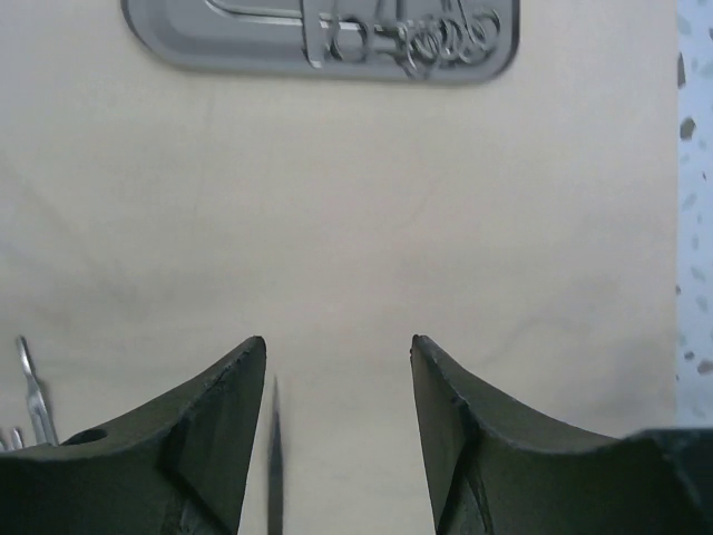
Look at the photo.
**Question:** Is the spot at pixel (475, 410) located more distant from the camera compared to the spot at pixel (48, 75)?
**Answer:** No.

**Question:** Quick one: depth of the spot at pixel (360, 56)?
**Answer:** Around 27.4 centimeters.

**Question:** So how far away from us is the spot at pixel (492, 263) in this picture?
**Answer:** Around 30.8 centimeters.

**Question:** Tell me how far into the scene the spot at pixel (48, 245) sits, measured from the camera.
**Answer:** Around 23.9 centimeters.

